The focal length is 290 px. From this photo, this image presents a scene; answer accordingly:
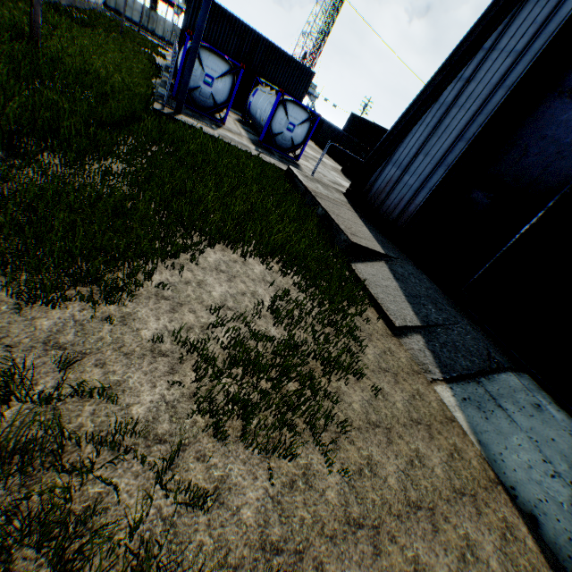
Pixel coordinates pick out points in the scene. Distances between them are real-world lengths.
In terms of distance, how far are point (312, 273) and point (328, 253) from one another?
4.51ft

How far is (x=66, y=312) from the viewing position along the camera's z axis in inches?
129

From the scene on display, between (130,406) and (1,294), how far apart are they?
74.3 inches

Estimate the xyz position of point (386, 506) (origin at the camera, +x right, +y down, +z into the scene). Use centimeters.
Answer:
(116, 255, 331)

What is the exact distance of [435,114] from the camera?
11125 millimetres

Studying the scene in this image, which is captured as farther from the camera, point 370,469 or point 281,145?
point 281,145

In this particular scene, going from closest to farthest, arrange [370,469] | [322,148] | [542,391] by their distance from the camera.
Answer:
[370,469], [542,391], [322,148]

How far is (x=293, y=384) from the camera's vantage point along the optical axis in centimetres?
405

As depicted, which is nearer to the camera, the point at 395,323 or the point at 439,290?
the point at 395,323

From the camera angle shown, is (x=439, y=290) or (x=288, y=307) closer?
(x=288, y=307)

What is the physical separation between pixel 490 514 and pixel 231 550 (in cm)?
376

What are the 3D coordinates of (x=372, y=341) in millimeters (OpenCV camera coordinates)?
(1812, 1173, 6008)

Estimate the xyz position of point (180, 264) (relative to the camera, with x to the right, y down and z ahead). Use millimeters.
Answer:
(-1684, -351, 4586)

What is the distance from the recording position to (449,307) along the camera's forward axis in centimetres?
817

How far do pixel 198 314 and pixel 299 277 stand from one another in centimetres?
301

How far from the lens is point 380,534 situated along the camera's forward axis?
9.94ft

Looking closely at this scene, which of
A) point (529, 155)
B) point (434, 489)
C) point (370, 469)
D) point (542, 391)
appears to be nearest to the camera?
point (370, 469)

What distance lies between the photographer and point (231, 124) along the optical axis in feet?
58.2

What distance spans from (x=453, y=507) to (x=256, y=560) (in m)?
2.87

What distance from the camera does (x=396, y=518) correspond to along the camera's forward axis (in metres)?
3.25

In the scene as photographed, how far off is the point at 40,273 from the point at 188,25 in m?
30.0

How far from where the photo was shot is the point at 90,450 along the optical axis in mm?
2414

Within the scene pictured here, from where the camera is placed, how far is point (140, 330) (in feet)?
11.7
